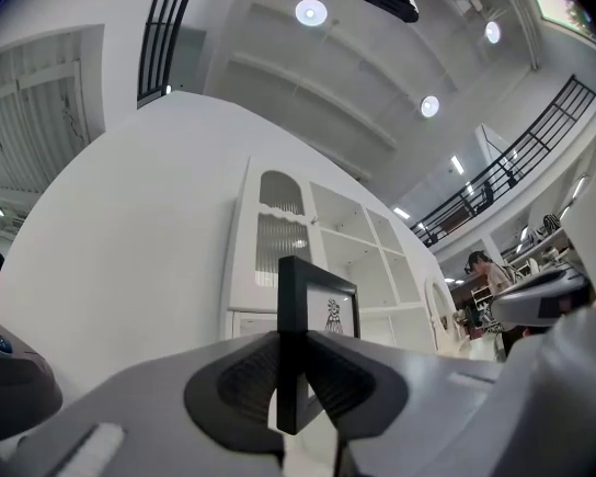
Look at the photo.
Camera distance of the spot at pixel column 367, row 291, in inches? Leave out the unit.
31.2

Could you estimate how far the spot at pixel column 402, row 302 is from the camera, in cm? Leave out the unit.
82.5

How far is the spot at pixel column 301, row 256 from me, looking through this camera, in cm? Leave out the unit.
50.6

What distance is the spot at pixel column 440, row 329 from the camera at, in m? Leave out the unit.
1.087

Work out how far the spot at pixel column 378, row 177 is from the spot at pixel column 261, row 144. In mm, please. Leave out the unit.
5582

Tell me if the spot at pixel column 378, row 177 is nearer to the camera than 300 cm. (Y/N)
N

